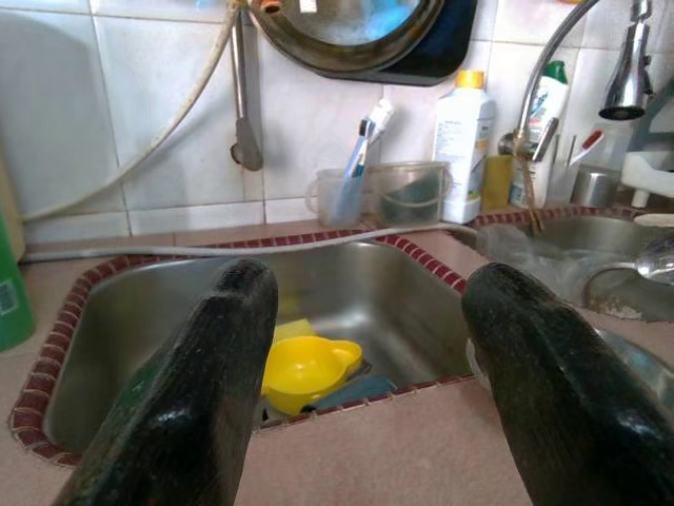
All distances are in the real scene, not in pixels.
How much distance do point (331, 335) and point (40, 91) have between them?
47.7 cm

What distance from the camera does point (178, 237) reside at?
0.586m

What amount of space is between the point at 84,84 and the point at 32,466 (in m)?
0.434

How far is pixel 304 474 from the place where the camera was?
0.799 feet

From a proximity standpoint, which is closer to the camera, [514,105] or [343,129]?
[343,129]

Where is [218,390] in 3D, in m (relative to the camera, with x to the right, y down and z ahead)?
(-0.018, 0.020, 0.062)

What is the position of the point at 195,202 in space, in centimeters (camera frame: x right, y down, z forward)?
(-20.7, -6.8, 60.0)

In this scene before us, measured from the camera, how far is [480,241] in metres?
0.662

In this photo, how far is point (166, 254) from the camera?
1.748ft

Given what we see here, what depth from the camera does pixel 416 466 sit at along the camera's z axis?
9.88 inches

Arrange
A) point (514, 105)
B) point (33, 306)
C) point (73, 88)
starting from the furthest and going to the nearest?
point (514, 105)
point (73, 88)
point (33, 306)

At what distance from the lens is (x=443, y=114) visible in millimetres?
631

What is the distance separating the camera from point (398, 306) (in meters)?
0.597

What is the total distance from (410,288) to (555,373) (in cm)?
50.6

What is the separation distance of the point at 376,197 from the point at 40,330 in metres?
0.422

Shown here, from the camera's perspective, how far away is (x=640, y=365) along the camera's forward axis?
1.073 feet

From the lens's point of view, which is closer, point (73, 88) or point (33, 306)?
point (33, 306)

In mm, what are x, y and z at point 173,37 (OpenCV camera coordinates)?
(-208, -263, 520)

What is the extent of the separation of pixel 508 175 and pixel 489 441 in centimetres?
57.9

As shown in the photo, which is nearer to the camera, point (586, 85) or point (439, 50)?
point (439, 50)

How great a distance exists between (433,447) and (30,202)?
54.5 cm

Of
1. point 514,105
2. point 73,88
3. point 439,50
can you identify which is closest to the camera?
point 73,88

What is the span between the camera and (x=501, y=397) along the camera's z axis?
85 mm
